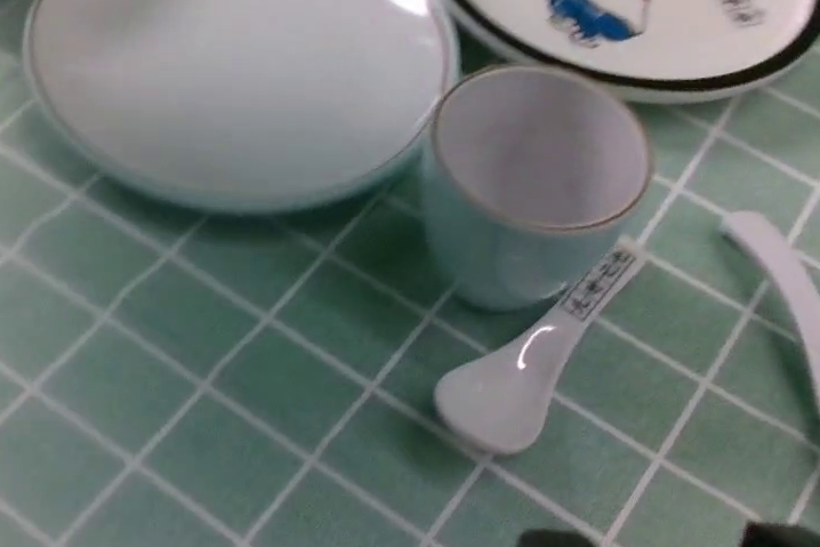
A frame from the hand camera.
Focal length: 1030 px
1. relative to the cup located at (535,159), is the plate located at (240,39) down or up in the photo
(A) down
(B) up
(B)
2. To place the cup located at (535,159) at the plate located at (240,39), which direction across the image would it travel, left or right?
(A) left
(B) right
(A)
3. I'm curious, is the cup located at (535,159) wider than 7 inches?
(A) No
(B) Yes
(A)
